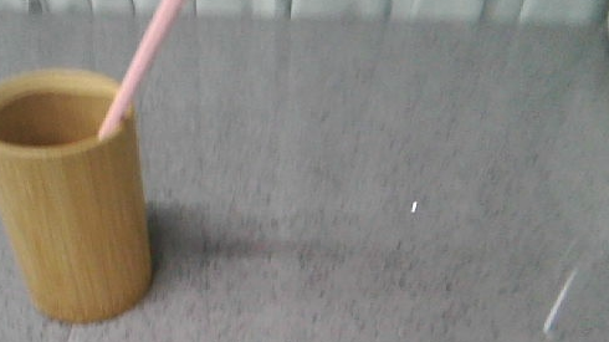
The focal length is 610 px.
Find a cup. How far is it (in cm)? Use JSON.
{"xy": [68, 194], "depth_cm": 30.8}
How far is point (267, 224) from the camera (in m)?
0.442
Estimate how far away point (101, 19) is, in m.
0.682
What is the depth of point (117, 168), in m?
0.318
